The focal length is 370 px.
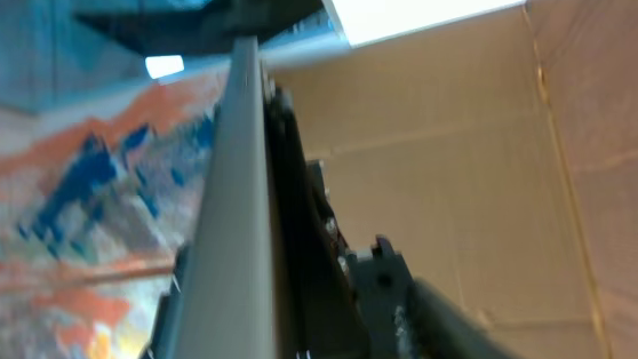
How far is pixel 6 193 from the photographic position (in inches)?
42.71

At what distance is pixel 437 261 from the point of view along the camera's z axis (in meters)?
0.737

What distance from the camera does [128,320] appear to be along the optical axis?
95.2 centimetres

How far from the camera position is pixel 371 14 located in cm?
72.0

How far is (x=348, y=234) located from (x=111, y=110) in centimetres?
73.8

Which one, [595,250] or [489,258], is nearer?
[595,250]

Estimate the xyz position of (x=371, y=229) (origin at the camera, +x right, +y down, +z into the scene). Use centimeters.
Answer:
(10.8, 10.4, 78.1)

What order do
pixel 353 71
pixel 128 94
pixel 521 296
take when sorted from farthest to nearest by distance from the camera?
pixel 128 94 → pixel 353 71 → pixel 521 296

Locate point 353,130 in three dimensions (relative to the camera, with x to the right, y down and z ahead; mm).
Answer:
(75, -105, 808)

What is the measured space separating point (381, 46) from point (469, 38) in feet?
0.580

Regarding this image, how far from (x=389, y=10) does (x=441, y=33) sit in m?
0.133

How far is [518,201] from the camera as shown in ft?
2.300

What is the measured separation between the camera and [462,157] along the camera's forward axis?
29.09 inches

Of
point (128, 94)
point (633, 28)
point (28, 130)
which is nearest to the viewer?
point (633, 28)

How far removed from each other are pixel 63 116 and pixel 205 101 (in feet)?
1.567

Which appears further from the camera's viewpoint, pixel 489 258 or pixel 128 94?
pixel 128 94

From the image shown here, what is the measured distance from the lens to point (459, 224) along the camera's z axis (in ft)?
2.396

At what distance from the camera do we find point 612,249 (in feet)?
1.833

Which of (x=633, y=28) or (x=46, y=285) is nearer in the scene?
(x=633, y=28)

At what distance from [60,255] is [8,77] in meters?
0.834

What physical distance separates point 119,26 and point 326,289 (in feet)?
2.922

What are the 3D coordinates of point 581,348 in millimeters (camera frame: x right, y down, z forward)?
(455, 293, 650)

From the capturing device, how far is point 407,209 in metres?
0.762
